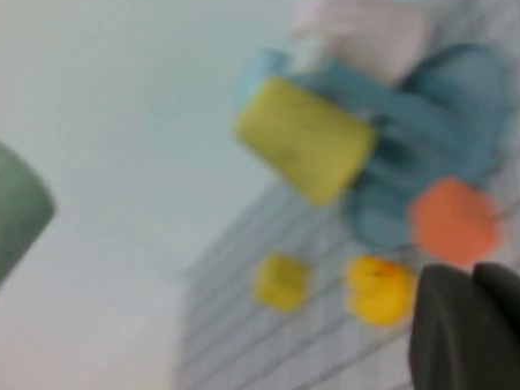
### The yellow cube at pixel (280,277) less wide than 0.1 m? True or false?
true

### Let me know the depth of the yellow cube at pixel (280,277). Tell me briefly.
The yellow cube at pixel (280,277) sits 611 mm from the camera.

